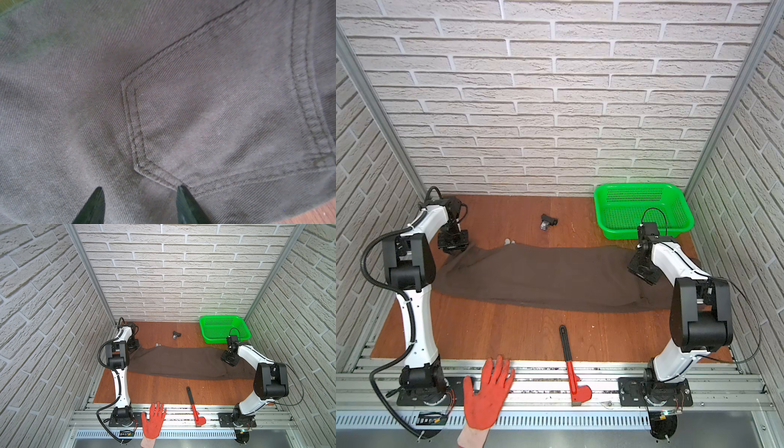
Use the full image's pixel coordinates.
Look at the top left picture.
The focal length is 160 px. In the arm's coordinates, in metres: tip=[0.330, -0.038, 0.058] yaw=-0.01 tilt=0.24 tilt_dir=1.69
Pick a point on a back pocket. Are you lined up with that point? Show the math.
Back pocket: pixel (232, 112)
Spot straight below the gripper: (147, 160)
Gap right in the image ≈ 0.063 m
Gap up in the image ≈ 0.040 m
Image right, in the arm's axes = (cos(yaw), sin(yaw)) = (cos(-0.01), sin(-0.01)) = (1.000, -0.010)
Image up, in the arm's axes = (-sin(yaw), cos(yaw)) = (0.010, 1.000)
Move = gap right * image right + gap up * image up = 0.063 * (1.000, -0.010) + 0.040 * (0.010, 1.000) = (0.063, 0.039) m
Target = tip + move = (0.330, -0.038) + (0.063, 0.039) = (0.393, 0.001) m
Length of the move = sqrt(0.063^2 + 0.039^2) = 0.074 m
Lined up (within 0.02 m)? 0.074 >= 0.02, so no
